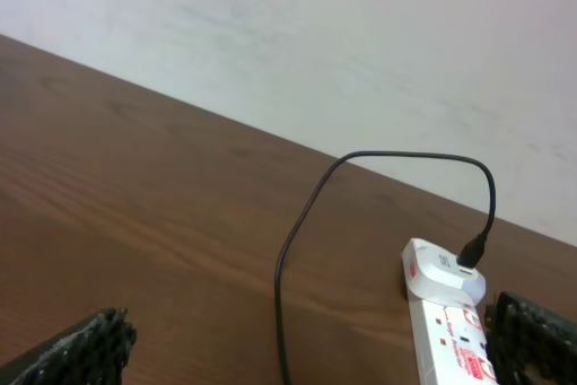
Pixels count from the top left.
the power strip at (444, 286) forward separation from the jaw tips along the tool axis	7.8 inches
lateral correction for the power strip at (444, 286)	right
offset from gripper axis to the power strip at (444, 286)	right: 5.2 inches / down: 5.3 inches
